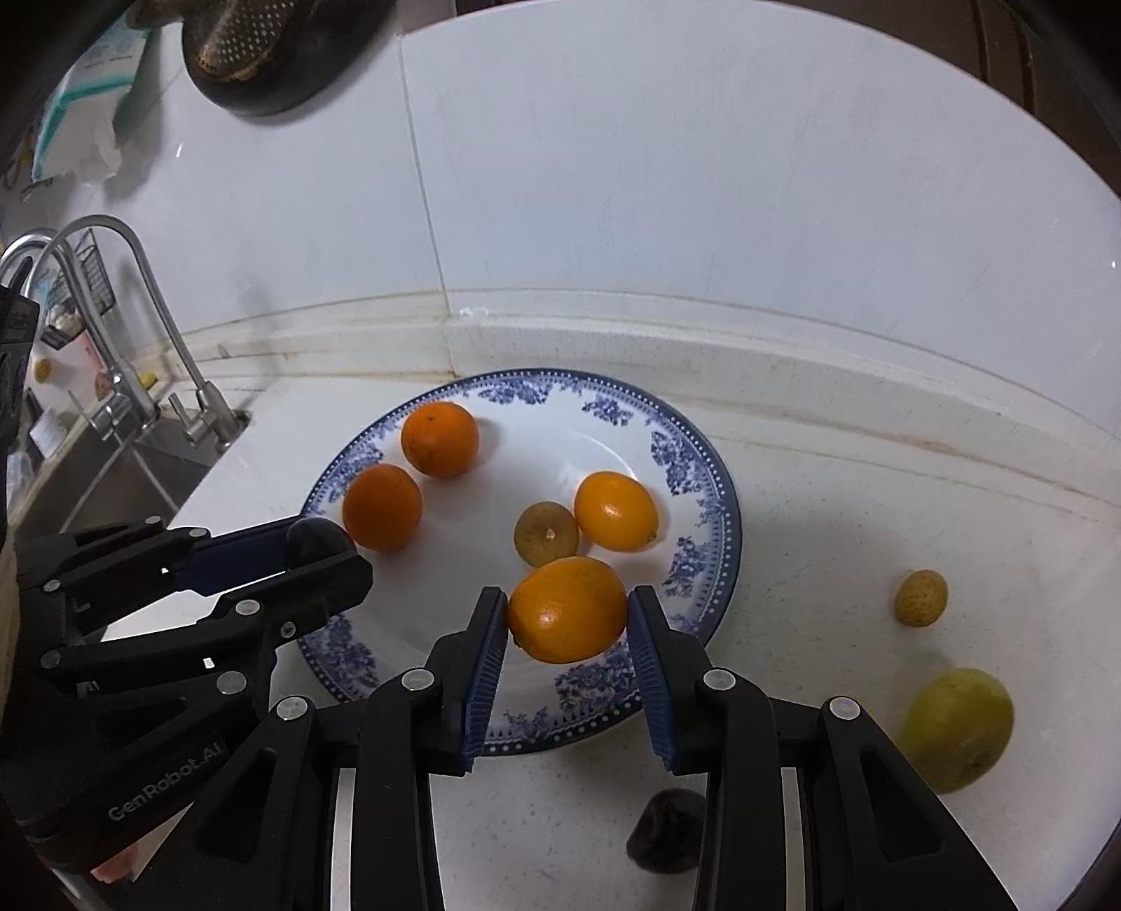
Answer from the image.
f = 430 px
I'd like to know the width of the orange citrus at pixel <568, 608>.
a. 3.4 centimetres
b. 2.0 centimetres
a
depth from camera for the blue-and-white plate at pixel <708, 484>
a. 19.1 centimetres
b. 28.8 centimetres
a
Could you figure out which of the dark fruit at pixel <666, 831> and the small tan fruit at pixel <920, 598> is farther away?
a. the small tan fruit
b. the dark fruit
a
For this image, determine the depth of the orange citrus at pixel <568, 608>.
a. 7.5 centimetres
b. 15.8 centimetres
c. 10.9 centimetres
c
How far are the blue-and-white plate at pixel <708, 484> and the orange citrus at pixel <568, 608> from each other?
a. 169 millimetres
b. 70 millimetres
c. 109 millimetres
c
